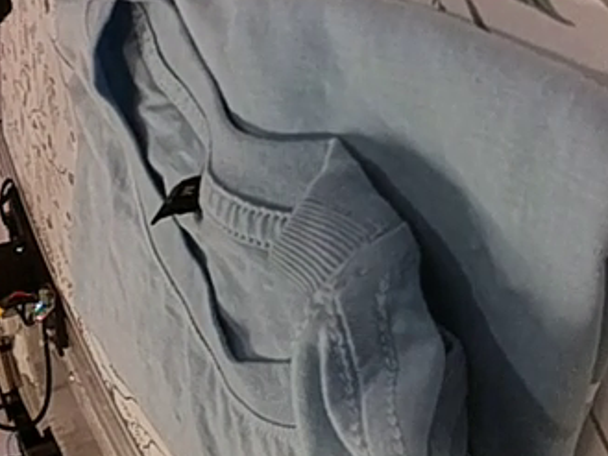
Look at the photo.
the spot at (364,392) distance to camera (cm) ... 9.9
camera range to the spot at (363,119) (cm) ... 12.4
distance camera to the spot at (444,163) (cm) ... 10.8
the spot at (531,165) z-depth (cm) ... 9.2
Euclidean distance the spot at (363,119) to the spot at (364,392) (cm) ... 5.4
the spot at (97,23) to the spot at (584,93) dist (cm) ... 17.2
